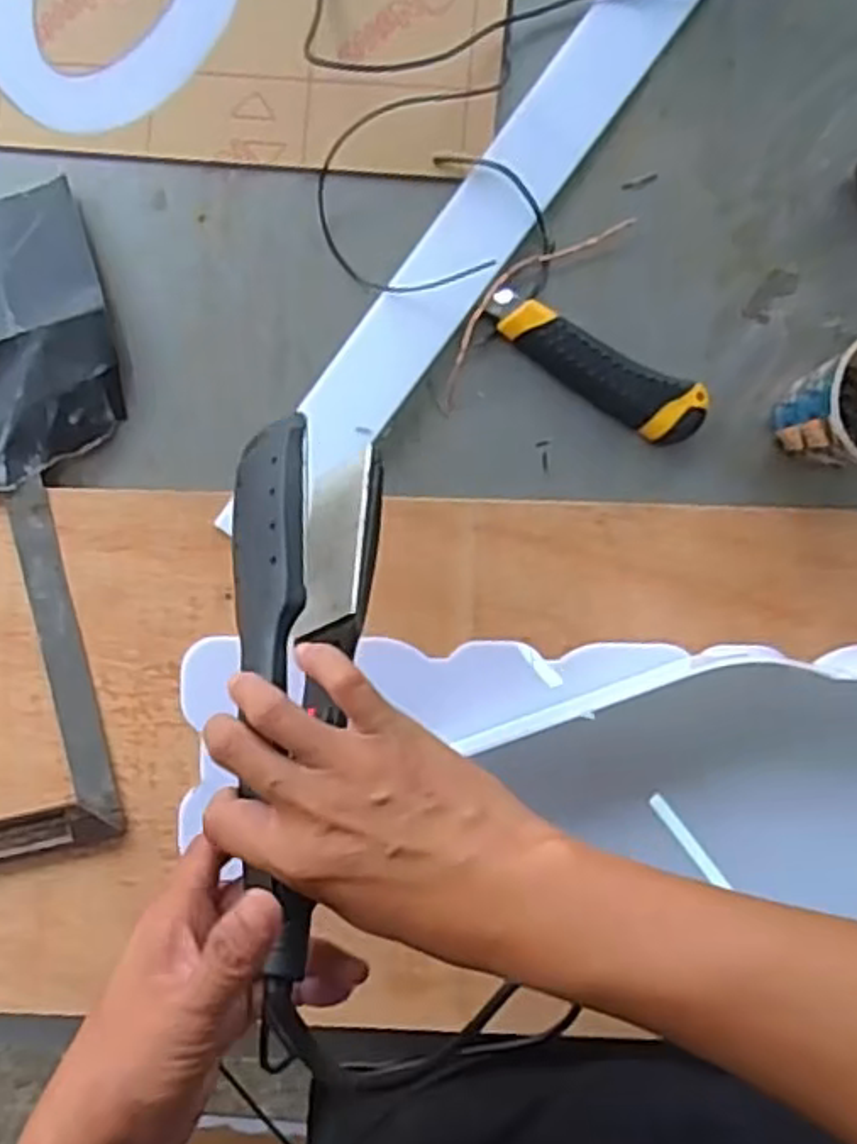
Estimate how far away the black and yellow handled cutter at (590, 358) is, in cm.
59.7
